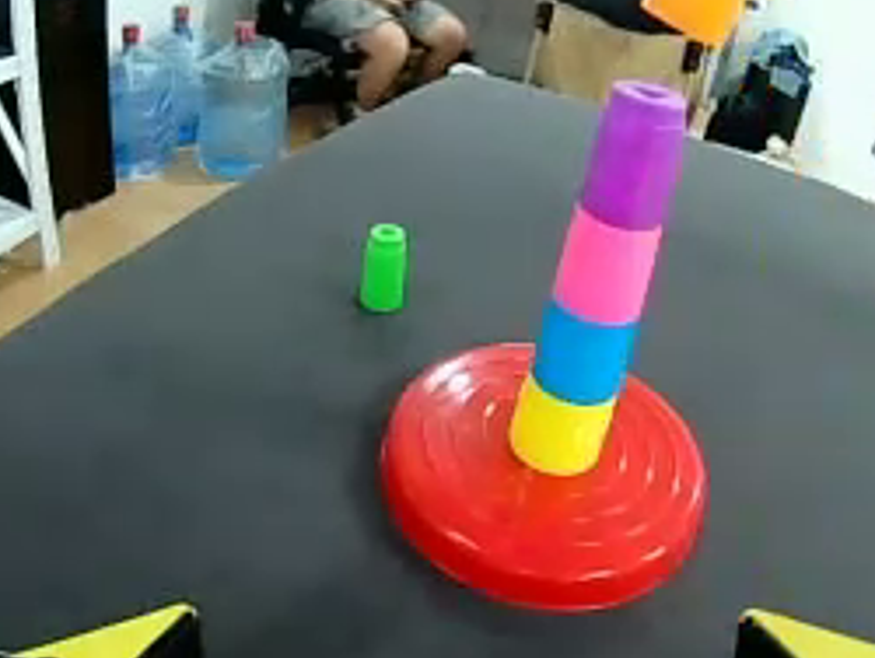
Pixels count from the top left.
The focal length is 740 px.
(1) After a 180-degree roll of the camera about its lens axis, is the green cylinder seen at (386, 239) pictured to the right or left of the purple cylinder seen at (645, 117)?
Solution: right
(2) A crop window is centered on the green cylinder seen at (386, 239). To re-center it on the purple cylinder seen at (645, 117), which way should it slide, left or right?
Solution: right
